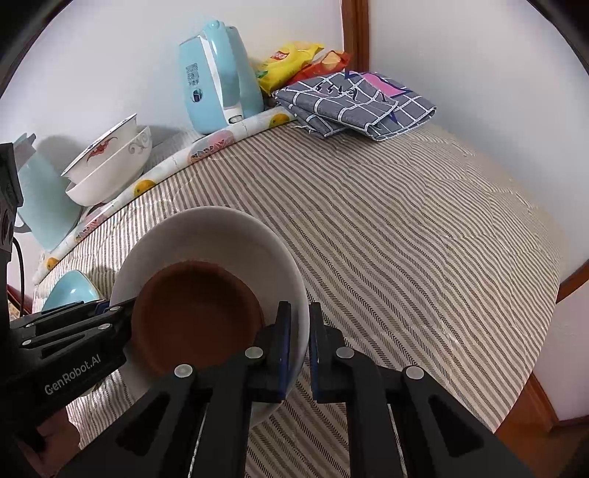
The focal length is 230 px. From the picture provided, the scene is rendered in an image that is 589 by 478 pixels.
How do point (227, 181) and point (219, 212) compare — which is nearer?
point (219, 212)

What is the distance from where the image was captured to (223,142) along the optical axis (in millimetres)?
310

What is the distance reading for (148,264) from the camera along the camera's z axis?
0.404ft

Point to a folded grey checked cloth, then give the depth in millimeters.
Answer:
(356, 103), 304 millimeters

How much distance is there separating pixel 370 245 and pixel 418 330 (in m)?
0.090

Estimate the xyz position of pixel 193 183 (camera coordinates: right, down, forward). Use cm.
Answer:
(-14.7, -9.3, 28.3)

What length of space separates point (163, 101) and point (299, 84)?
0.287 meters

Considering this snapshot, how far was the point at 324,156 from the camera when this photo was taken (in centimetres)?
28.9

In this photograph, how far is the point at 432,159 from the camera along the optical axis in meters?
0.279

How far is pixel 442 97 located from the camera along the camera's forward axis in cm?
37.3

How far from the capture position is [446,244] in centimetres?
19.9

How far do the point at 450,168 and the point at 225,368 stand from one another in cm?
35.9

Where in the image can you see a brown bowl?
(196, 313)

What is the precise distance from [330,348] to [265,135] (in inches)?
13.70

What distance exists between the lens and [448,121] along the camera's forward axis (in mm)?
400

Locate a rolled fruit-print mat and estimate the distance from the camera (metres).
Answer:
[205,147], 0.300 metres

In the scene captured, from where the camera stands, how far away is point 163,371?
0.090 meters

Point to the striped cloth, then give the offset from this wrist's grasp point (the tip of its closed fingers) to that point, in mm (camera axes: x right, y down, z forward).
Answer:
(404,236), offset (104, -50, 80)

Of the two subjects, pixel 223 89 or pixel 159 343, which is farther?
pixel 223 89

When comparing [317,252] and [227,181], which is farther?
[227,181]

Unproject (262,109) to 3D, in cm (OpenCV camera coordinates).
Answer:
(-6.9, -26.5, 36.4)

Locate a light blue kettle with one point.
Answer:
(217, 81)

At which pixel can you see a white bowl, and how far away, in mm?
[205, 239], 133 mm
